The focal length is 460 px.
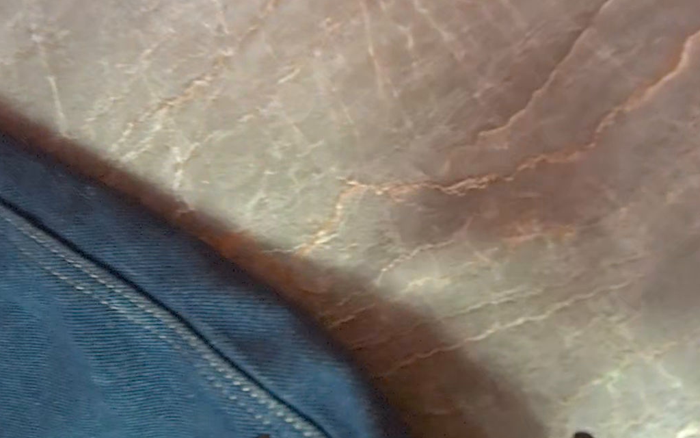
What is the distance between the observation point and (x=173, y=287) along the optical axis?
0.158m

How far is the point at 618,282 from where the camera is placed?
116 millimetres

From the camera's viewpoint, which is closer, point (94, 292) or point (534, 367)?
point (534, 367)

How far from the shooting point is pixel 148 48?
0.172 metres

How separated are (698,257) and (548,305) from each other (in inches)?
1.57

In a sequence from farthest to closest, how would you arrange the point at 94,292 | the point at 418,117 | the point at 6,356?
1. the point at 6,356
2. the point at 94,292
3. the point at 418,117

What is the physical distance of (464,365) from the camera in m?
0.135

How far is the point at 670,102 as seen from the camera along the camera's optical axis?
0.107 metres

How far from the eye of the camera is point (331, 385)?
139 mm

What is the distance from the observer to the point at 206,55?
0.535 feet

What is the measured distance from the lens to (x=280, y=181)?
155 millimetres

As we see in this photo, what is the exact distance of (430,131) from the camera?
134mm

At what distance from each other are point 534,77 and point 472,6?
26 mm

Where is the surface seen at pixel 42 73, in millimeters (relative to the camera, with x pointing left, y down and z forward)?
(116, -53, 193)

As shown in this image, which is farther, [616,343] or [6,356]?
[6,356]

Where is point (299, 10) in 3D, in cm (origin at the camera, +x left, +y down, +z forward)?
(1.5, -6.2, 14.8)

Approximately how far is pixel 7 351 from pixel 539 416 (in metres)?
0.187

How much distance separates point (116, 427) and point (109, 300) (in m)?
0.042

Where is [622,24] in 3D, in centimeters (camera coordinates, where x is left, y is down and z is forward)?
(-7.2, -4.8, 11.0)

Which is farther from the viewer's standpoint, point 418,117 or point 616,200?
point 418,117

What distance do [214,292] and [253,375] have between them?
28mm

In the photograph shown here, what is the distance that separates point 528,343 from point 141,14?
166 millimetres

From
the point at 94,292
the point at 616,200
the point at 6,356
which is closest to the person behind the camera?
the point at 616,200
